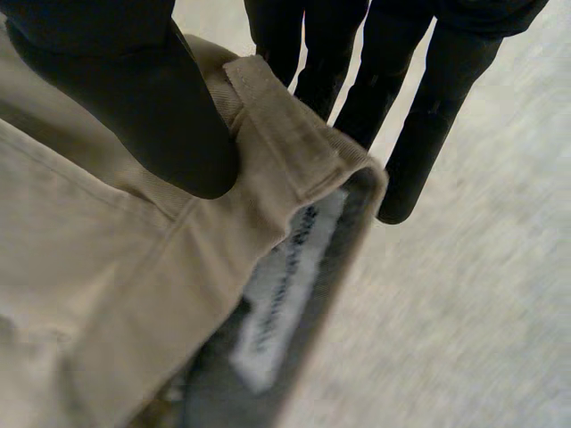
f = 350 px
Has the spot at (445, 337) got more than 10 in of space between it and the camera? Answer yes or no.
Yes.

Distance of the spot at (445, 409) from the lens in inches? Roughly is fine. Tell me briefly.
About 24 in from the camera.

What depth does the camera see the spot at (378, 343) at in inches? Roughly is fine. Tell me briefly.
25 in.

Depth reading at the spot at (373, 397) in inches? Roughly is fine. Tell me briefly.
Looks like 25 in.

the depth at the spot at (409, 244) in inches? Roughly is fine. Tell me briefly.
25 in, roughly.

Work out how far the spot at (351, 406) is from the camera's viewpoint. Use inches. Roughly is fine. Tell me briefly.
25 in from the camera.

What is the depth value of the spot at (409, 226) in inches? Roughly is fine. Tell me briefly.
The depth is 25 in.

